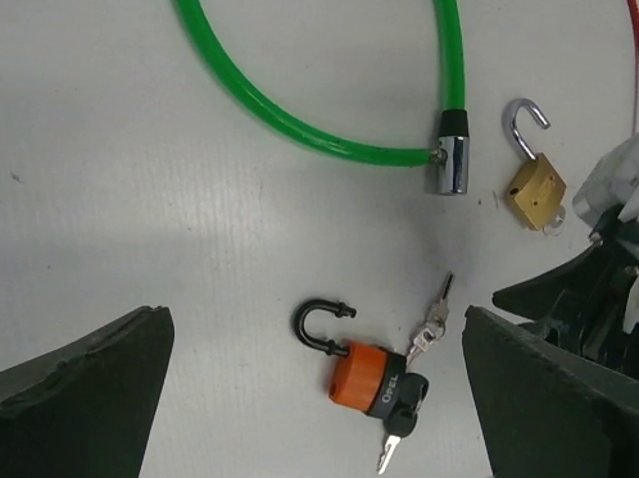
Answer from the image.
When passing the key @ (431, 332) over to the brass padlock @ (536, 189), does the object travel rightward in the photo?
Answer: Yes
After a horizontal flip of the image, would the brass padlock @ (536, 189) sit on the right side of the key @ (431, 332)?
Answer: No
Treated as a south-up map, would the brass padlock @ (536, 189) lie to the south of the key @ (431, 332)?
Answer: Yes
